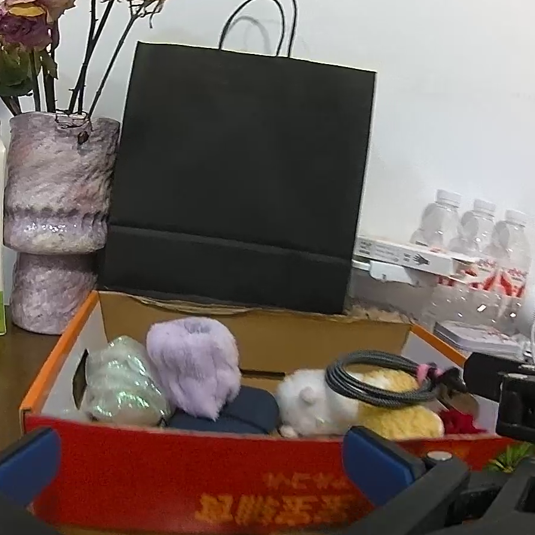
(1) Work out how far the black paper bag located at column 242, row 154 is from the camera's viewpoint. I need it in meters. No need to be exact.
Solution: 0.42m.
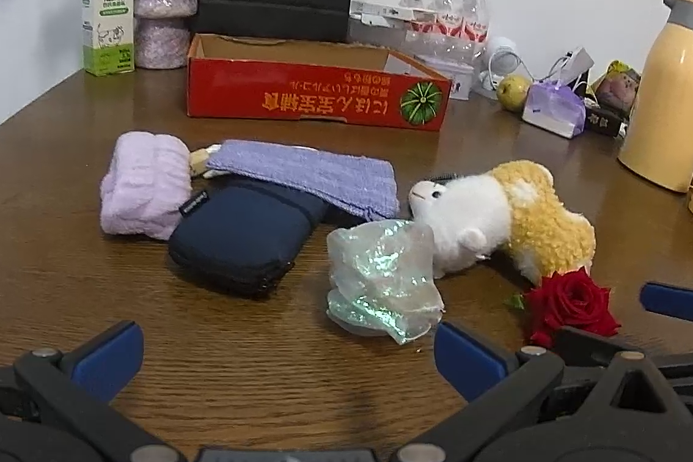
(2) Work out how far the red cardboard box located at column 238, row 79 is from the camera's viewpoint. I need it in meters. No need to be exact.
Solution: 0.50m.
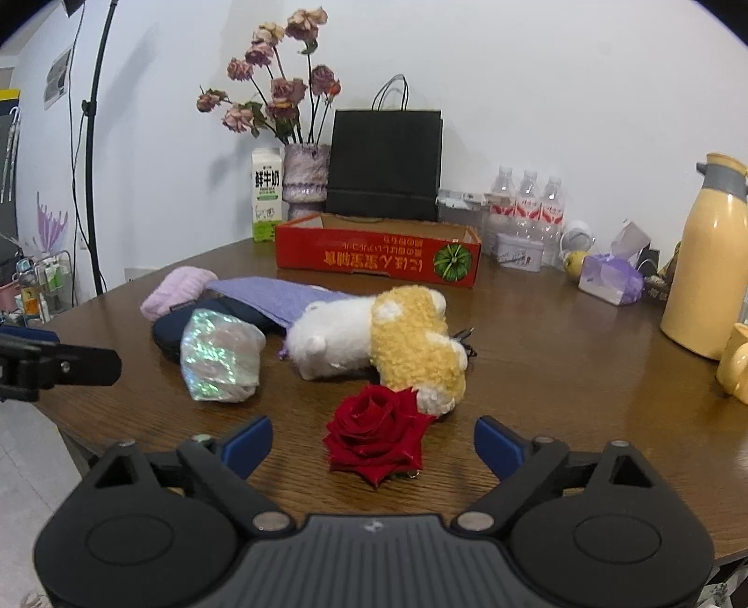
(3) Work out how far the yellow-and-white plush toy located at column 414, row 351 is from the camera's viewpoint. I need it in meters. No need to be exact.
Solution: 0.21m.
